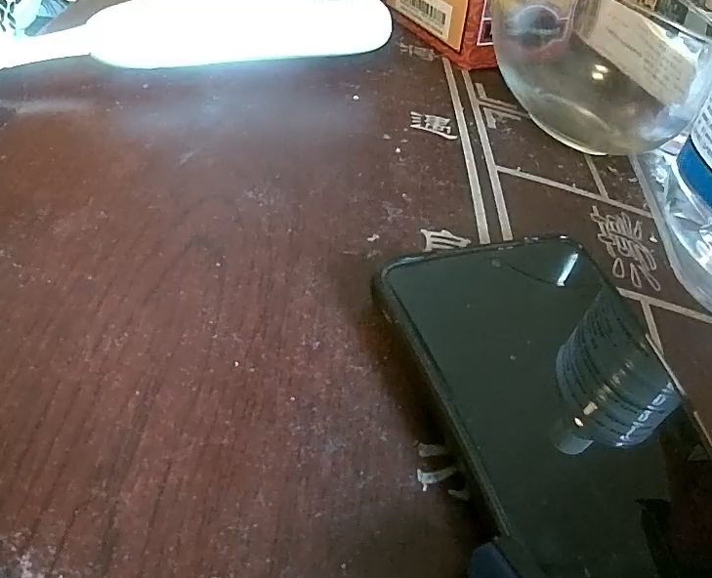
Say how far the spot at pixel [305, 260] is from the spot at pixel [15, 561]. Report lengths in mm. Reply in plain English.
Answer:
About 104 millimetres.
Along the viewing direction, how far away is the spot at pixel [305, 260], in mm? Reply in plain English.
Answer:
The depth is 163 millimetres.
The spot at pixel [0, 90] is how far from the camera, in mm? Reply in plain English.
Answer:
206 millimetres or so.
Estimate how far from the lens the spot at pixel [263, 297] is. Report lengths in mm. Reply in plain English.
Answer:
It's about 152 millimetres away.
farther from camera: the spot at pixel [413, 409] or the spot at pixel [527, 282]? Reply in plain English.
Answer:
The spot at pixel [527, 282] is further.
